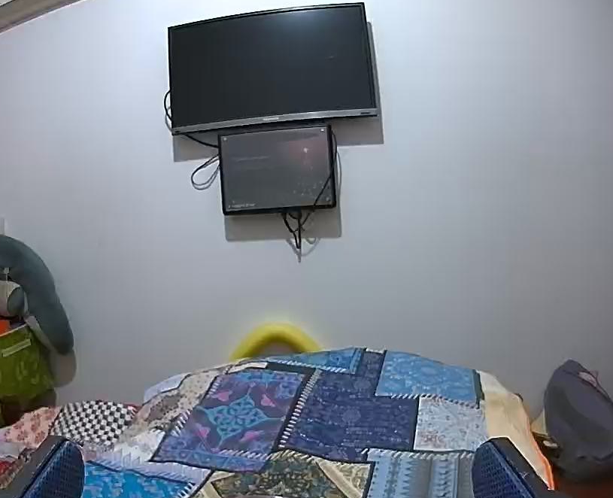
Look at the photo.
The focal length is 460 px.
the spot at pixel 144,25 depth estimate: 165.3 cm.
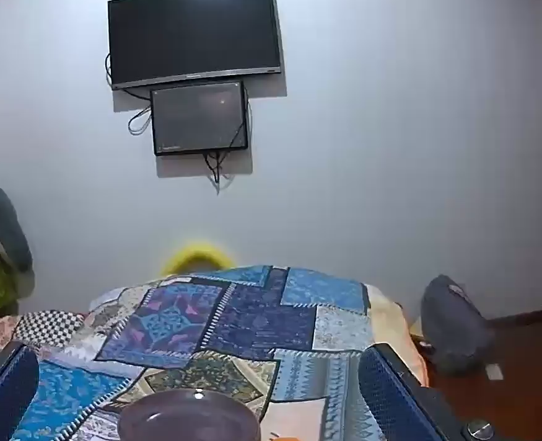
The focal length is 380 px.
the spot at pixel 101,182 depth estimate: 160.9 cm.
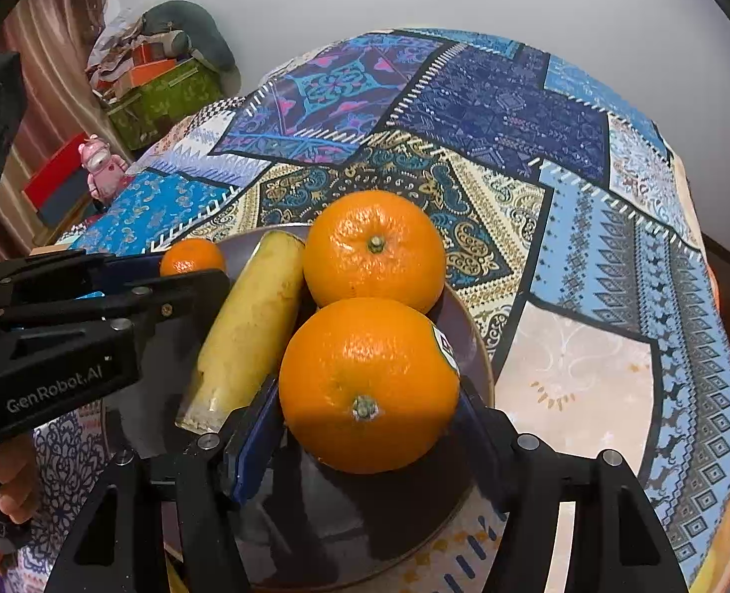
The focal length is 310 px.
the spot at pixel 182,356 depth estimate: 13.8 cm.
